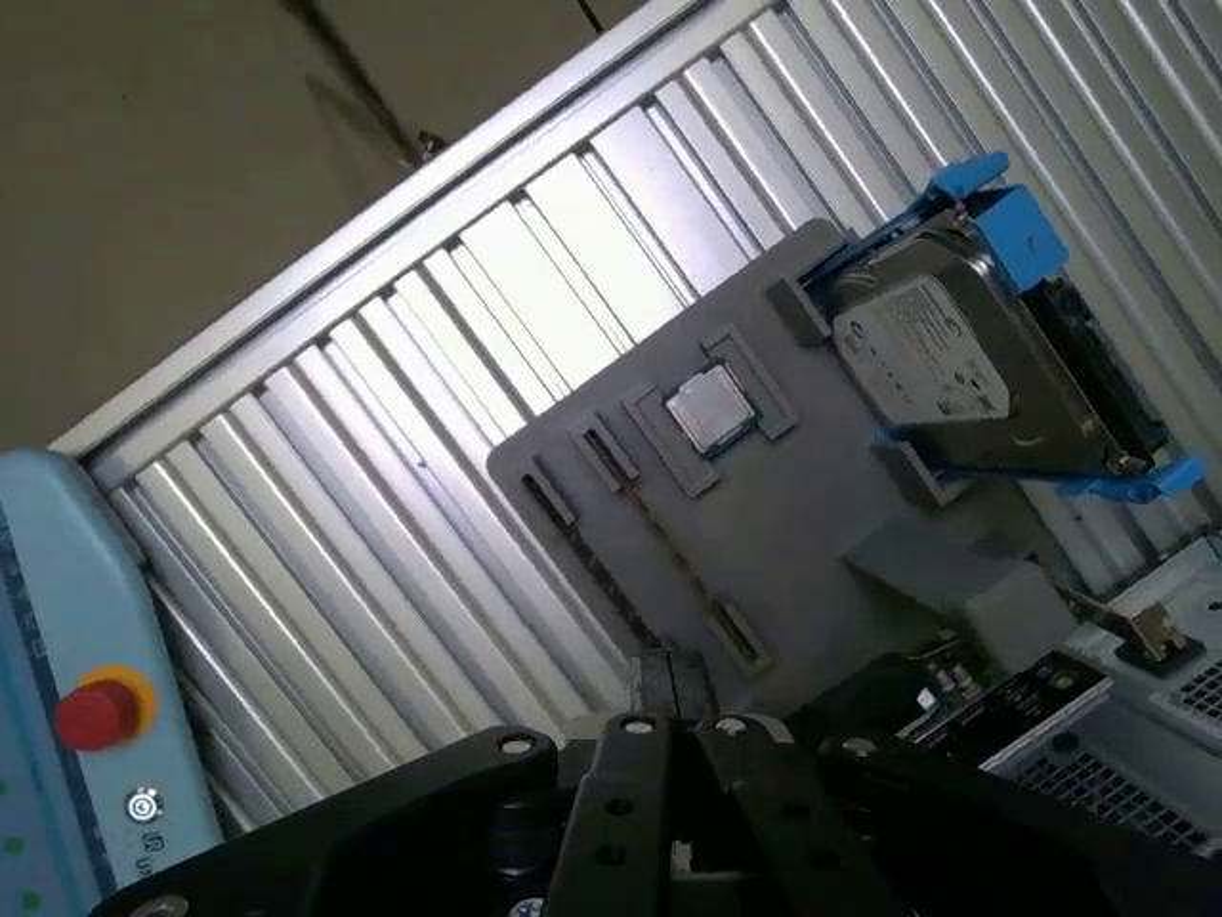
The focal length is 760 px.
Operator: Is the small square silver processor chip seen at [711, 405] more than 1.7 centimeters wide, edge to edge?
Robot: Yes.
